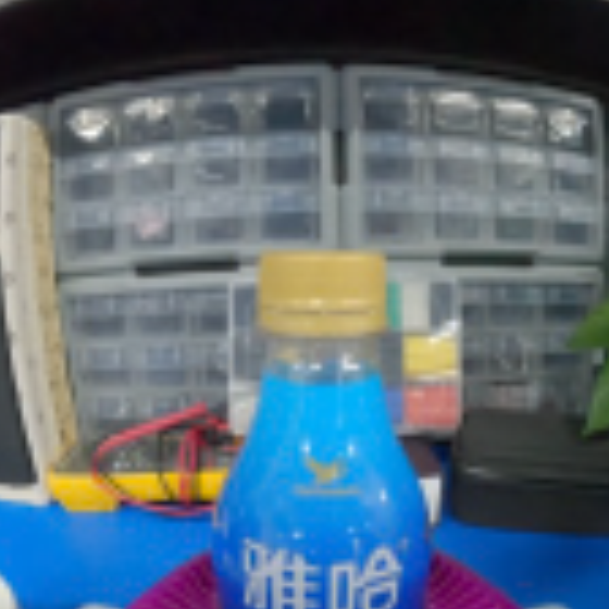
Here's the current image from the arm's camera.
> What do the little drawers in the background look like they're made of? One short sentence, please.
They look like they're made of clear plastic.
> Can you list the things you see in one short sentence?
I see a drink bottle, cabinets of small drawers, a red cable, a yellow-edged device, a black case, some green leaves and something purple and ridged.
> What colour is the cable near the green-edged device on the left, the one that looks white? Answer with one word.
Red
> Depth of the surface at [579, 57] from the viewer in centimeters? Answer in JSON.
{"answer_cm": 43.3}
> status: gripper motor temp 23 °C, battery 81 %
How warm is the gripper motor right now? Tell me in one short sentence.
The gripper motor is at 23 °C.
